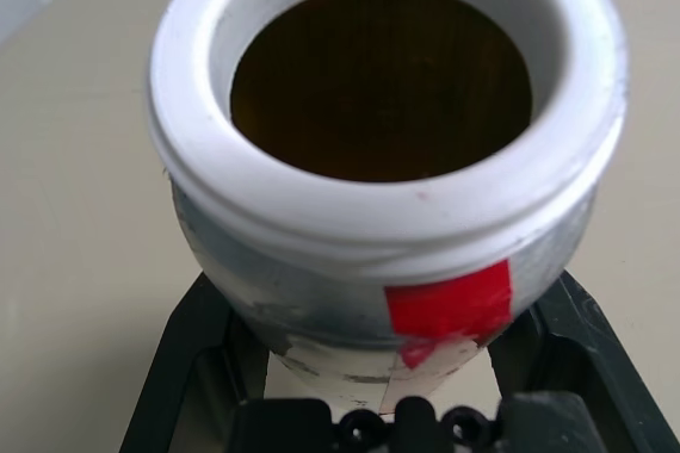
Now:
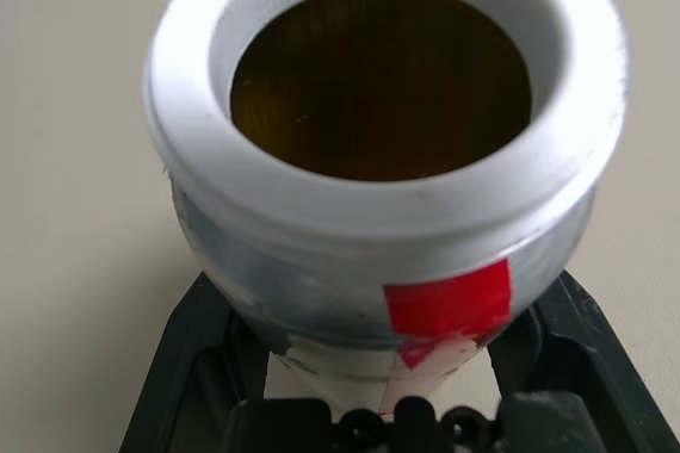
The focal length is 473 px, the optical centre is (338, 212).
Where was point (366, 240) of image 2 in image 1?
moved
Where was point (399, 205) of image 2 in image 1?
moved
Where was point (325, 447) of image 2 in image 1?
on the gripper
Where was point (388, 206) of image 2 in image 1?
moved
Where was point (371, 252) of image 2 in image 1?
moved
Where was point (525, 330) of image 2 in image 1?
on the gripper
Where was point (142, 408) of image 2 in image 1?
on the gripper
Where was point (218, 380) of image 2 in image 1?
on the gripper
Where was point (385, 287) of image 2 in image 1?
on the gripper
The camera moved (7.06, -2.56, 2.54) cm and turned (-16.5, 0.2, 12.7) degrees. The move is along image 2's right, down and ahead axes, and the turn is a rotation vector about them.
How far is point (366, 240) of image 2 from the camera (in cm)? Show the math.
In image 1: it moved, so can't triangulate
Depth ~ 5.0 cm
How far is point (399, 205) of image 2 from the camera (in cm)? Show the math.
In image 1: it moved, so can't triangulate
Depth ~ 5.0 cm
